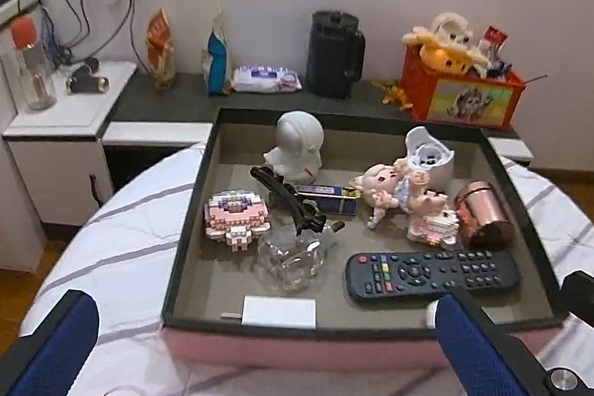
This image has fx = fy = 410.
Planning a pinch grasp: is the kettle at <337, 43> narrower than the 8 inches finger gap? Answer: Yep.
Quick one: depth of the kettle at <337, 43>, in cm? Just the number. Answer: 103.8
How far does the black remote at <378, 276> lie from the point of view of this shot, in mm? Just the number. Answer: 299
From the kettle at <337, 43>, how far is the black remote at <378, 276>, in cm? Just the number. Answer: 86.1
